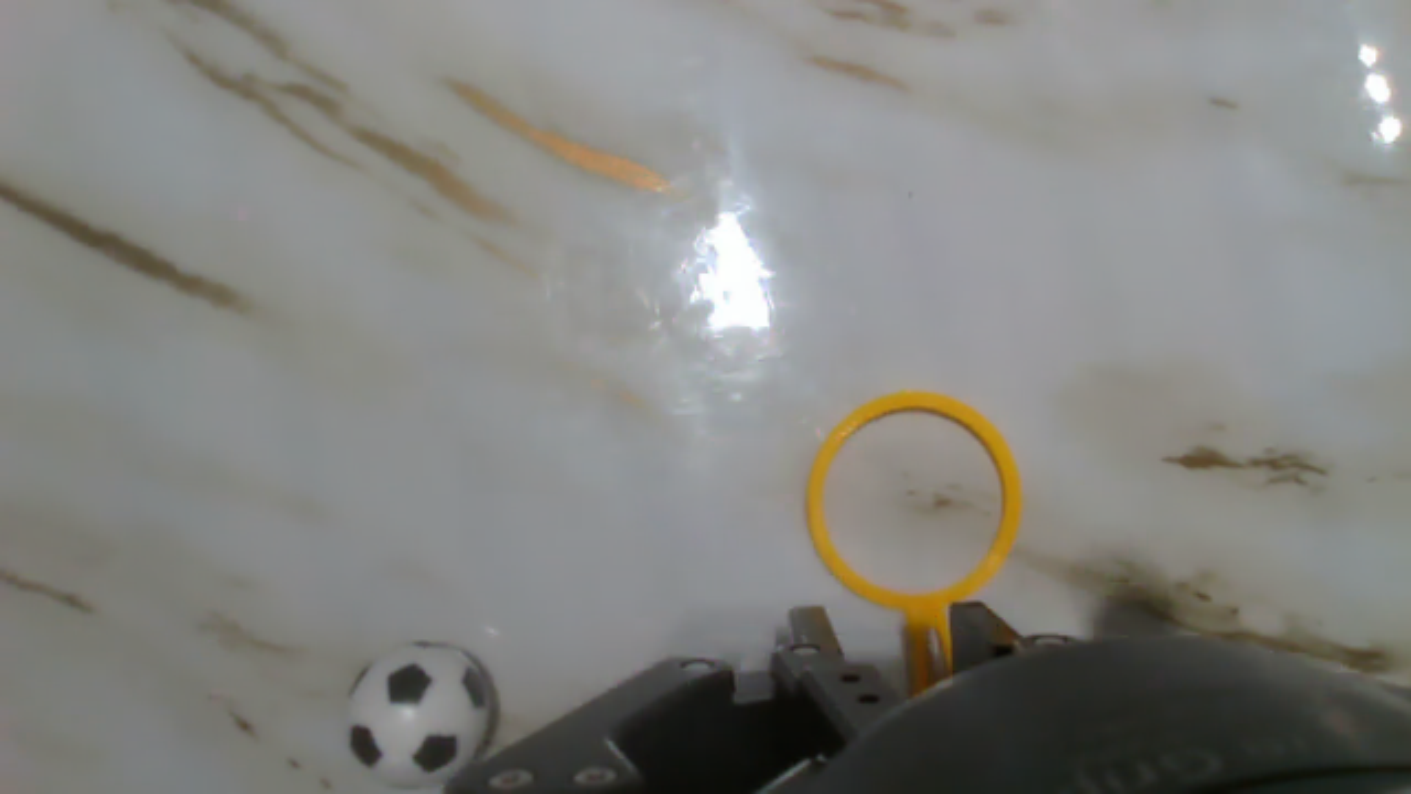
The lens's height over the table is 28 centimetres.
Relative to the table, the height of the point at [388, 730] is 3 centimetres.
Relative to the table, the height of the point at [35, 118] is 0 centimetres.
